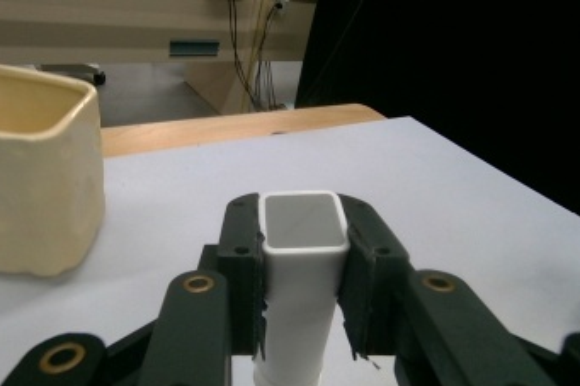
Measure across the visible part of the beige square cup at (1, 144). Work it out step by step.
Real span ≈ 13.0 cm
Endpoints: (1, 65), (1, 271)
Span in pixels = 271 - 65 = 206 px
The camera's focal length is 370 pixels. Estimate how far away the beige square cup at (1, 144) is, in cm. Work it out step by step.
Distance from the camera = focal length * real span / span in pixels = 370 * 13.0 / 206 = 23.3 cm
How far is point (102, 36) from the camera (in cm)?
125.4
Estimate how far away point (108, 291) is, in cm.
24.6
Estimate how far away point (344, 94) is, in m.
1.56
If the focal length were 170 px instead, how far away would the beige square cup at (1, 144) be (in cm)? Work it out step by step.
Distance from the camera = focal length * real span / span in pixels = 170 * 13.0 / 206 = 10.7 cm
